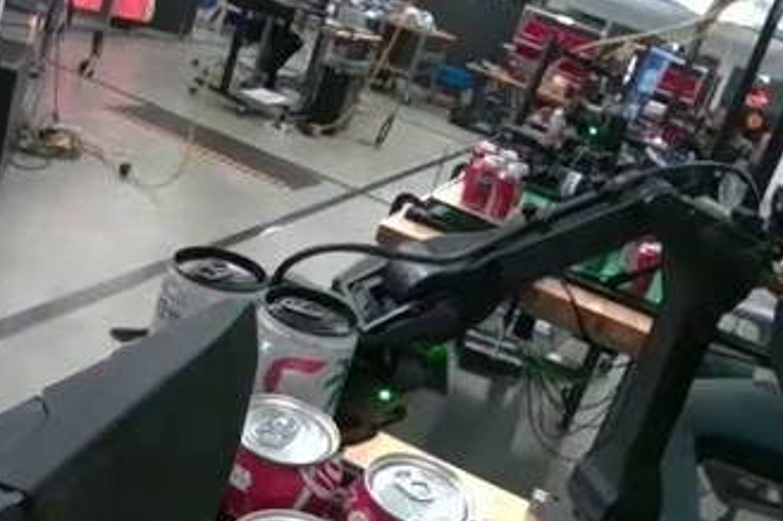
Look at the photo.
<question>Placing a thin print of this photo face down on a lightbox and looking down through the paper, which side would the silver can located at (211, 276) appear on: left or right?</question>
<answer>Right.</answer>
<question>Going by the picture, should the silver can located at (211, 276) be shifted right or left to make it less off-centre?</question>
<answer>Right.</answer>
